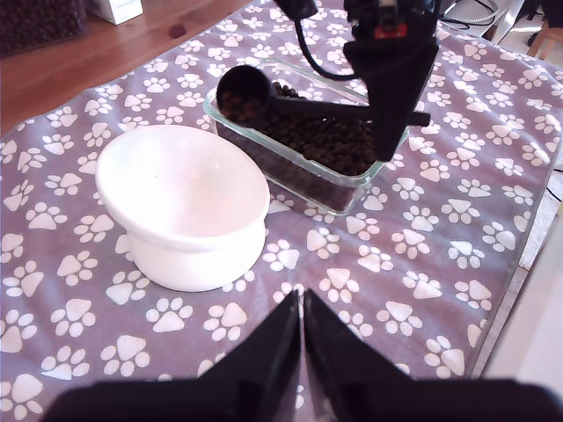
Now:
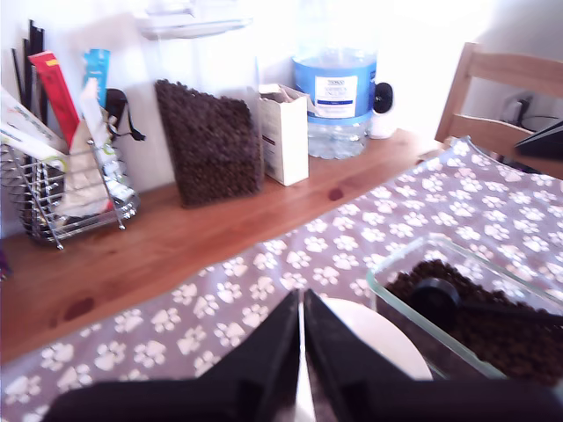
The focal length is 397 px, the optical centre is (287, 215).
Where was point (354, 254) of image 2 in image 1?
[199, 91]
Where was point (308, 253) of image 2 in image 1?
[148, 95]
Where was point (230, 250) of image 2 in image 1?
[55, 100]
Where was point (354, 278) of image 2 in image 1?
[201, 114]
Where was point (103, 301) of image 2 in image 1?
out of view
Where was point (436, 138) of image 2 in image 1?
out of view
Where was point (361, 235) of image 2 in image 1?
[207, 71]
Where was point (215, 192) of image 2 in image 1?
[25, 36]
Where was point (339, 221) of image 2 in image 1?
[183, 59]
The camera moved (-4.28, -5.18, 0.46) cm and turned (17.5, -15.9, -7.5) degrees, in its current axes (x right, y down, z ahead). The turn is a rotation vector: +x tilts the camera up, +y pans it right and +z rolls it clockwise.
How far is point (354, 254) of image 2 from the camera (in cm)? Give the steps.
Match in image 1: (199, 91)
Lens distortion: small
With the camera's turn undone = (199, 91) rotated by (-17.5, 15.9, 7.5) degrees = (321, 215)
Shift in y = 215 - 254 = -39 px
Pixels from centre = 215 - 215 = 0 px
Depth = (focal length * move down - pixels from centre * move ahead) / shift = (397 * (-5.18) - 0 * 0.46) / (-39) = (-2056.46 - 0) / (-39) = -2056.46 / (-39) = 52.7 cm
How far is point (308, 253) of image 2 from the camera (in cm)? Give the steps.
Match in image 1: (148, 95)
Lens distortion: small
With the camera's turn undone = (148, 95) rotated by (-17.5, 15.9, 7.5) degrees = (275, 214)
Shift in y = 214 - 253 = -39 px
Pixels from centre = 214 - 215 = -1 px
Depth = (focal length * move down - pixels from centre * move ahead) / shift = (397 * (-5.18) - (-1) * 0.46) / (-39) = (-2056.46 - (-0.46)) / (-39) = -2056 / (-39) = 52.7 cm
